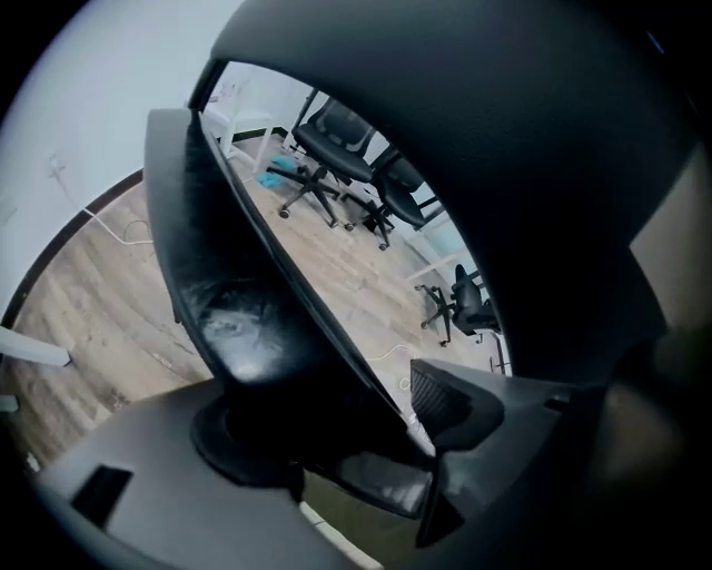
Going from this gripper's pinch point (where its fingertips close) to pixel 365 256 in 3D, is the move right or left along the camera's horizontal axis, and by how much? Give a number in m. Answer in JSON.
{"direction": "right", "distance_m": 0.079}

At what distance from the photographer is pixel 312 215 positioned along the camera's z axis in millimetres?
1217

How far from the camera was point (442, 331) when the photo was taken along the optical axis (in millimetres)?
1731

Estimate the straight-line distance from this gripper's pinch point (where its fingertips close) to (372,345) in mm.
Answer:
1012

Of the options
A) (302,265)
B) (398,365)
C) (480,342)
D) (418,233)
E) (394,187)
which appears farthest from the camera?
(480,342)

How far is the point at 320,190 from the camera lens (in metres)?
1.163

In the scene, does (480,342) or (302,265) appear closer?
(302,265)

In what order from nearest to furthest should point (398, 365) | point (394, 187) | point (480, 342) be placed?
point (398, 365) < point (394, 187) < point (480, 342)

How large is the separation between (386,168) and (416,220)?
0.492 metres

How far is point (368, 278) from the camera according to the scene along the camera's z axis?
4.308ft

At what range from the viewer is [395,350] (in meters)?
1.162

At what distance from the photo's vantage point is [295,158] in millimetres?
1376

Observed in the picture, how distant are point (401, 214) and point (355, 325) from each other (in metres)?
0.905

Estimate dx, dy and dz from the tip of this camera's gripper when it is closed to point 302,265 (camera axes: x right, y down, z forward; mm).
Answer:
(-328, -153, 869)

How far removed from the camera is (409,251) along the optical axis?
2.036 metres

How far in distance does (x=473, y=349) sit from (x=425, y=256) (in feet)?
5.261

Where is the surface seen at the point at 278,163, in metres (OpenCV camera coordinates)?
(-0.662, -1.032, 1.200)

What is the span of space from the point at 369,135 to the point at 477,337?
321.6cm

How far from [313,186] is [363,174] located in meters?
0.435

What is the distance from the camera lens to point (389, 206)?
118.8 cm

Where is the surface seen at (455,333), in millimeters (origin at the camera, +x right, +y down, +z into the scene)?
(1286, 660, 1914)

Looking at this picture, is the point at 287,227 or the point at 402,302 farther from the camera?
the point at 402,302

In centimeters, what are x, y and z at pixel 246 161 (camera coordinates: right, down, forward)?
(-83.9, -92.8, 99.4)

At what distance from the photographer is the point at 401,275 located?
164.2 centimetres

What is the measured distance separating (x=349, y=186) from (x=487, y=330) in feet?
6.453

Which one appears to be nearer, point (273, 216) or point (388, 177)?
point (273, 216)

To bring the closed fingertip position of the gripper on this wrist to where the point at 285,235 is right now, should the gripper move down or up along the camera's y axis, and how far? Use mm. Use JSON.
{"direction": "up", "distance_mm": 346}
